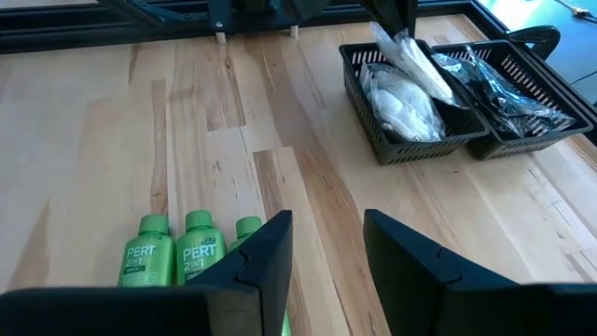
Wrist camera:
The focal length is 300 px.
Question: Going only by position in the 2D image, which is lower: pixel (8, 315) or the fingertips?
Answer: Pixel (8, 315) is lower in the 2D image.

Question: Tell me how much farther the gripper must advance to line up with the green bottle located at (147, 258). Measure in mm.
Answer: Roughly 95 mm.

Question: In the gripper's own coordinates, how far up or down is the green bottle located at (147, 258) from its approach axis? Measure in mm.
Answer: The gripper should go 90 mm down.

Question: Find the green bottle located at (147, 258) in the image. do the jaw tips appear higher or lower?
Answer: The jaw tips are higher in the image.

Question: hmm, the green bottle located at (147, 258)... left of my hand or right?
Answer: I'd say left.

